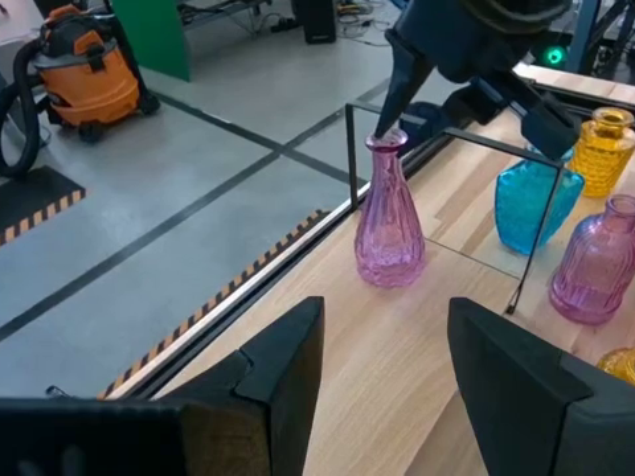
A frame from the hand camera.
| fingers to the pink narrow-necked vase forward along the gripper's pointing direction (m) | 0.27 |
